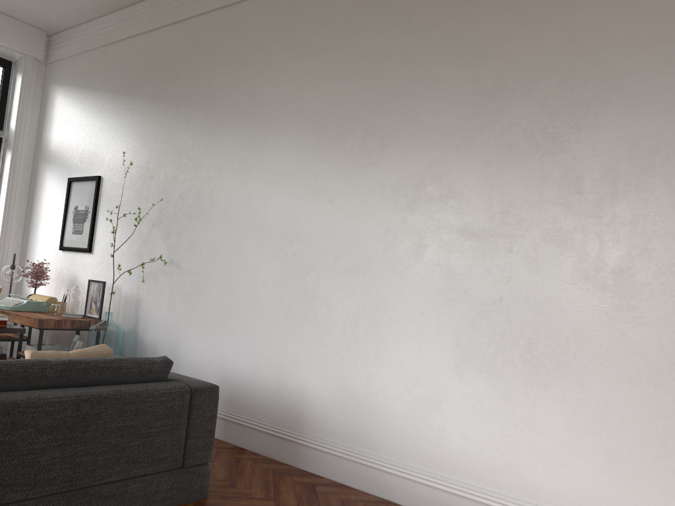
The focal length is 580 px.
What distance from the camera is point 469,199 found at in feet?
11.6

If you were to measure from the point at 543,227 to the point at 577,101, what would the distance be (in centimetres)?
71

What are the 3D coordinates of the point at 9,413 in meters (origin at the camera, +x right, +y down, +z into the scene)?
(-1.39, 0.63, 2.47)

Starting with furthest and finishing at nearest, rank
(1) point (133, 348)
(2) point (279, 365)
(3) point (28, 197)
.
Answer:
1. (3) point (28, 197)
2. (1) point (133, 348)
3. (2) point (279, 365)

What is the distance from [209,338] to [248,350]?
48cm

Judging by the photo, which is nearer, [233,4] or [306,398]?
[306,398]

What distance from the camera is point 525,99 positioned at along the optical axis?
11.1 ft

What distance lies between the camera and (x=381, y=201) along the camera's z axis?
3930 mm

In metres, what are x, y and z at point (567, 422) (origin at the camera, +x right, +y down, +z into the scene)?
(1.21, 0.82, 3.07)

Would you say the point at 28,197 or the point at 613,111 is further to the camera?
the point at 28,197

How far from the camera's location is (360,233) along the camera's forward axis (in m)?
4.01

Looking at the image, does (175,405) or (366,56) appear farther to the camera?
(366,56)

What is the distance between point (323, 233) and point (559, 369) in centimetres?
186

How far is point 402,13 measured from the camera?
399 cm

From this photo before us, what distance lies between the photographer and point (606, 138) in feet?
10.2

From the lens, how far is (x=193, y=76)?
535cm

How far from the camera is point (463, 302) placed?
3495mm

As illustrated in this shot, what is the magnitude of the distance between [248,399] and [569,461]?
2.38m

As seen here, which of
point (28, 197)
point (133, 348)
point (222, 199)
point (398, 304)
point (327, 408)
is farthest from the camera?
point (28, 197)

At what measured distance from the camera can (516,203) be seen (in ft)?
11.0

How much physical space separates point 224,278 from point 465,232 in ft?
7.05

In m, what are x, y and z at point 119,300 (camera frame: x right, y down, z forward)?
(-2.12, 0.34, 5.70)

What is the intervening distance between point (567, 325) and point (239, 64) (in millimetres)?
3439
